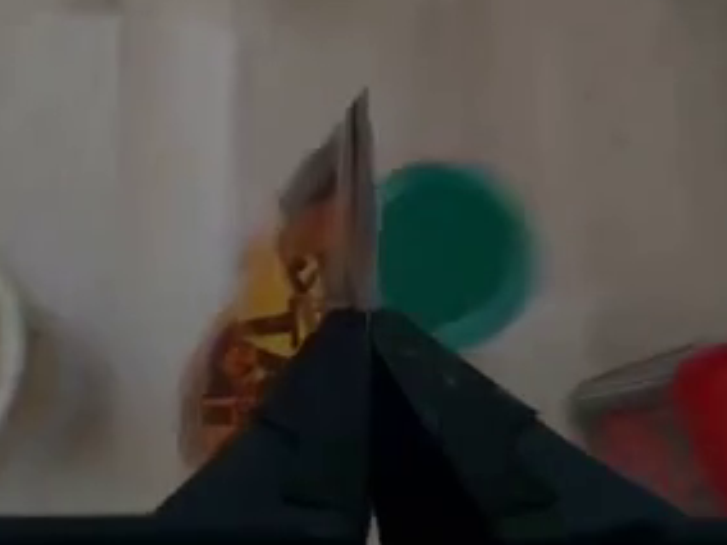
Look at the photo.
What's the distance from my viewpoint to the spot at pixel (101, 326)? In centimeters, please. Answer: about 28.3 centimeters
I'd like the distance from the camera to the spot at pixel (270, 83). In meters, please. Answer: about 0.312 meters
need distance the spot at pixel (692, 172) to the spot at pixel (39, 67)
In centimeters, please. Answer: about 25.3 centimeters
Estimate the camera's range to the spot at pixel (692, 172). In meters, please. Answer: about 0.329 meters
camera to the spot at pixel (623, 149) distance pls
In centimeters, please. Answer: about 32.7 centimeters
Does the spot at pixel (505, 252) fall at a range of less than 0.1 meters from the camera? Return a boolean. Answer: false
